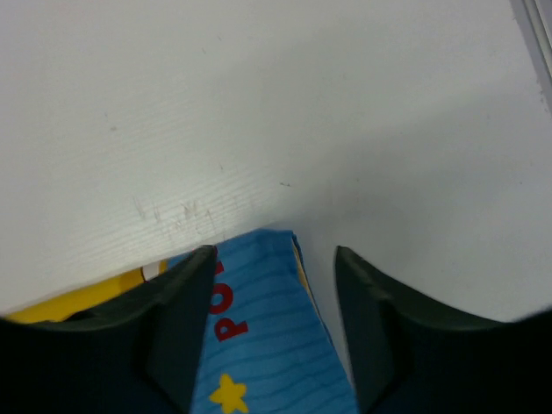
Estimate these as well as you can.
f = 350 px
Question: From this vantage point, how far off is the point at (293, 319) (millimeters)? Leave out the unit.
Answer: 227

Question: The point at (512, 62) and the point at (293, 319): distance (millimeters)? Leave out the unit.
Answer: 222

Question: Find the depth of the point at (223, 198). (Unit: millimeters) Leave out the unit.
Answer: 229

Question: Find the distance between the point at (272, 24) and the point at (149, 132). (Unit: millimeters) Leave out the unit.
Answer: 109

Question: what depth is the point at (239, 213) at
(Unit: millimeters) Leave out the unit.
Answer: 229

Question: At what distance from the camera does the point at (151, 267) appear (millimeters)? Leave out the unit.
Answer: 231

